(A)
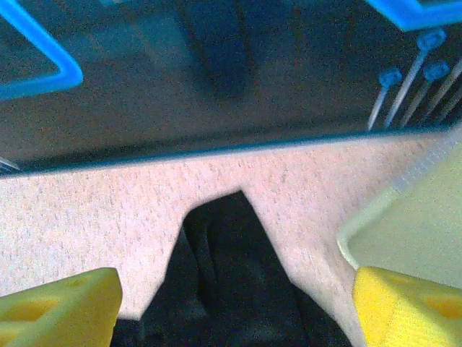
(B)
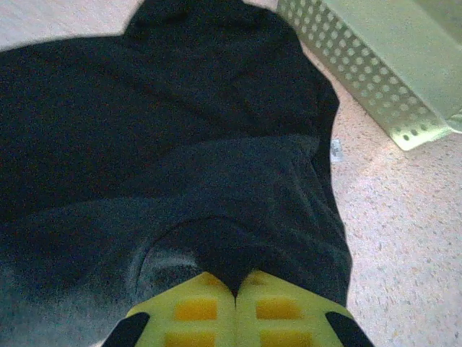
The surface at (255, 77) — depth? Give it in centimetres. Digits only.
35.1
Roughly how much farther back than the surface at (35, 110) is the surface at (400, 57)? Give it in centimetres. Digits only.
6.6
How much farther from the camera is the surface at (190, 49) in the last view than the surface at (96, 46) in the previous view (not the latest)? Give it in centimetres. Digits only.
14.6
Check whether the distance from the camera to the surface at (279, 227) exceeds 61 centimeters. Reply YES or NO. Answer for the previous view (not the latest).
NO
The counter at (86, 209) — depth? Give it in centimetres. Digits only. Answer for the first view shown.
37.5
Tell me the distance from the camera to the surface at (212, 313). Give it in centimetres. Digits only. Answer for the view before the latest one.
29.4
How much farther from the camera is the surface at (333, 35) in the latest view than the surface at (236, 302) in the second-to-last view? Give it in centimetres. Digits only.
4.4
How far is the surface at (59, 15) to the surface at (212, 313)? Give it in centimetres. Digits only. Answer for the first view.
28.9
